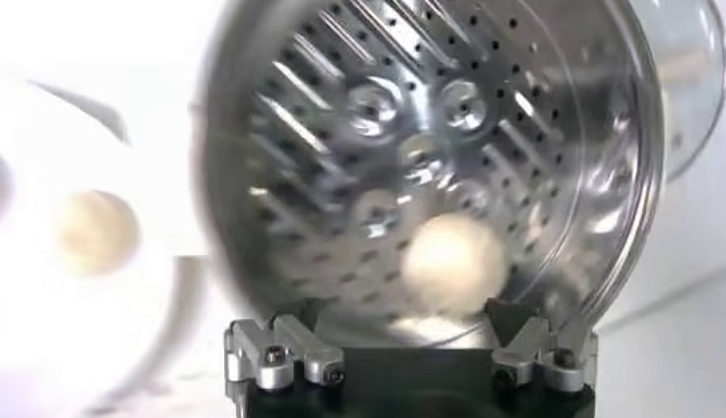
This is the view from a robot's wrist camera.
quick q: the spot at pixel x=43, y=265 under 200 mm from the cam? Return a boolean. false
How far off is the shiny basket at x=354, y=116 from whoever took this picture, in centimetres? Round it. 32 cm
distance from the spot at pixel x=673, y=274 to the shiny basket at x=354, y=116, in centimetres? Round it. 53 cm
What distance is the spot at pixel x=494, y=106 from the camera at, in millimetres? 344 mm
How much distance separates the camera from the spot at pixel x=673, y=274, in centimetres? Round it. 58 cm
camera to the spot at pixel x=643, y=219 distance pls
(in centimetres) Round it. 30 cm
